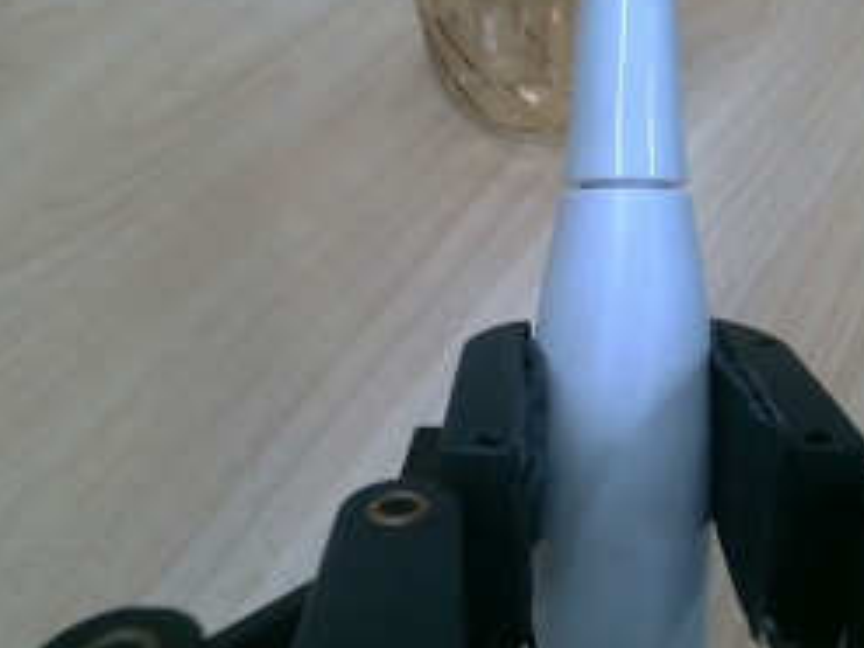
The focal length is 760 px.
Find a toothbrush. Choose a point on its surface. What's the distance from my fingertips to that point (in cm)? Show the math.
Where the fingertips would meet: pixel (604, 394), depth ≈ 11.4 cm
Toothbrush: pixel (624, 306), depth ≈ 9.4 cm
Ahead = object depth - fingertip depth = 9.4 - 11.4 = -2.0 cm
Right of the fingertips ≈ 0.1 cm
Down from the fingertips ≈ -1.2 cm
Total distance = sqrt(ahead^2 + right^2 + down^2) = sqrt((-2.0)^2 + 0.1^2 + (-1.2)^2) = 2.3 cm
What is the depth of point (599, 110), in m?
0.096
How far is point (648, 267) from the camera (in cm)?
9.4
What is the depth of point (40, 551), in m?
0.195
